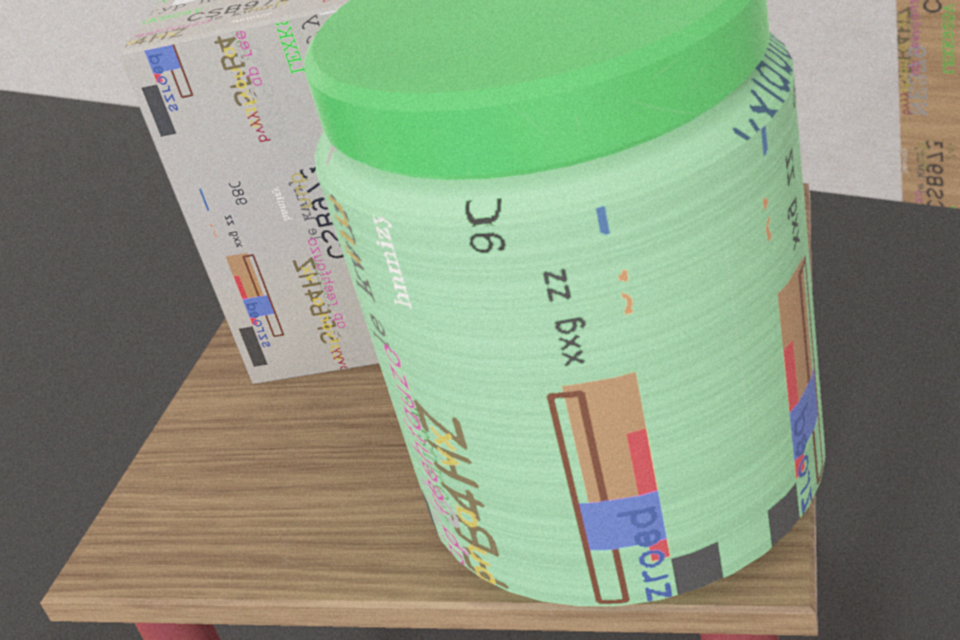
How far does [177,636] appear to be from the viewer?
29.0 centimetres

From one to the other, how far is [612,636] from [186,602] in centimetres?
17.5

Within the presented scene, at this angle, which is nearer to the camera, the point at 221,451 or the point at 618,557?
the point at 618,557

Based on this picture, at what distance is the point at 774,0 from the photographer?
2892 millimetres

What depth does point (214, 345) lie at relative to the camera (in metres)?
0.352

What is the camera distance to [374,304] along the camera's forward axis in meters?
0.214

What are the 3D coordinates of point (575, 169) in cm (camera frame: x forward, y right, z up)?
(18.3, 1.5, 2.3)

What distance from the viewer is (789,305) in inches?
8.36

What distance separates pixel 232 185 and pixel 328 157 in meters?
0.091

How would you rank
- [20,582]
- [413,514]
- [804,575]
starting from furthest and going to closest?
[20,582], [413,514], [804,575]

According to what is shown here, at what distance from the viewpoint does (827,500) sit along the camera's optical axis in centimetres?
42.5

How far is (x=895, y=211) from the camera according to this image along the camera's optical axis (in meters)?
0.569

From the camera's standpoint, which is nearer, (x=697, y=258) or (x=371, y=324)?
(x=697, y=258)

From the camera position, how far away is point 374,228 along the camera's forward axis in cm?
19.7

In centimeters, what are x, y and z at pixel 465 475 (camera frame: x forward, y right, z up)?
(22.3, -0.3, -2.9)

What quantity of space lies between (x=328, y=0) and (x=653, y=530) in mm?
141

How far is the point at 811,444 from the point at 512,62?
0.102 m

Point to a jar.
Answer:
(581,279)
